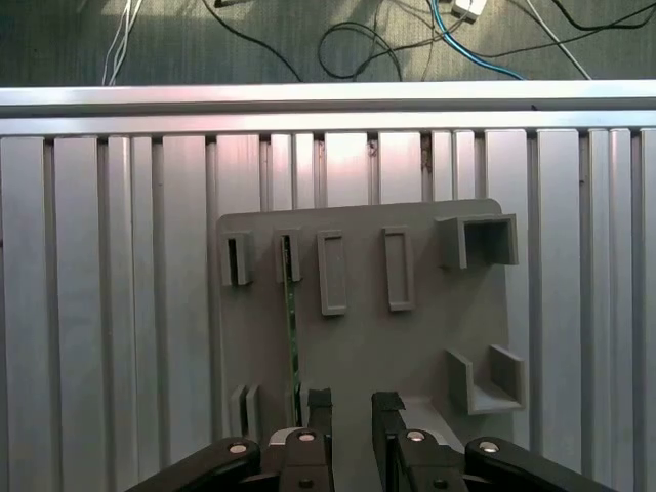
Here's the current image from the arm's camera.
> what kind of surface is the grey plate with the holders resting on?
a ridged silver metal surface
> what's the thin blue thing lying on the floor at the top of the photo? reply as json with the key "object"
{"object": "cable"}
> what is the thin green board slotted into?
the thin green board is slotted into a narrow holder on the left side of the grey plate.
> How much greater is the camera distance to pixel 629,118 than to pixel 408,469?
20.7 cm
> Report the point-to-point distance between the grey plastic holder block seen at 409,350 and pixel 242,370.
12.1 cm
